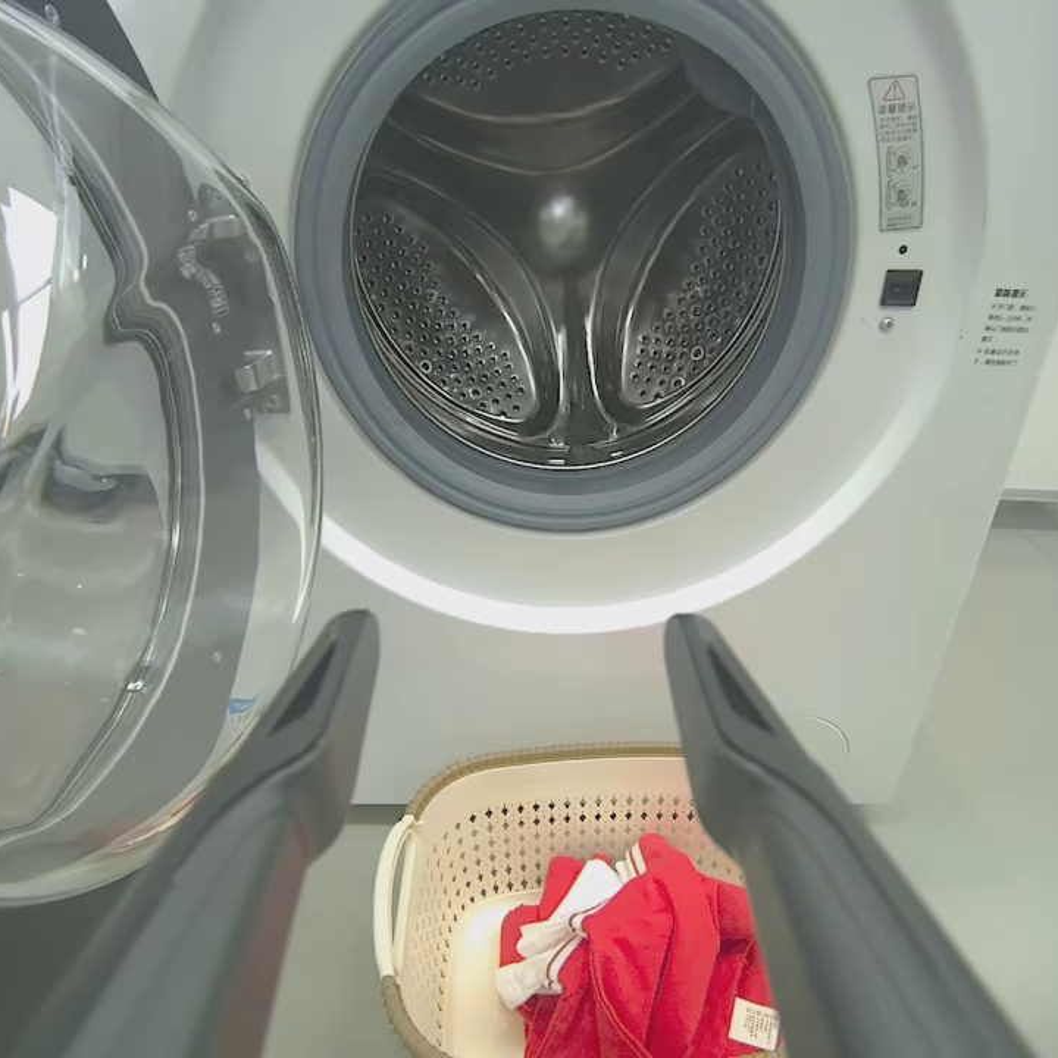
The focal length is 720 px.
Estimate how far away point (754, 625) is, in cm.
50.6
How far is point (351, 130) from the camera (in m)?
0.378
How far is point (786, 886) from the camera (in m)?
0.064
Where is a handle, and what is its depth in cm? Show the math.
Location: (388, 913)
Edges: (383, 978), (398, 821)
Apparent span = sqrt((398 - 383)^2 + (978 - 821)^2) = 158 px
Actual span ≈ 8.5 cm
Distance from the camera = focal length * actual span / apparent span = 720 * 8.5 / 158 = 38.7 cm
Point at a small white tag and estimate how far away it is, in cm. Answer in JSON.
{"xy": [753, 1019], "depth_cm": 42.2}
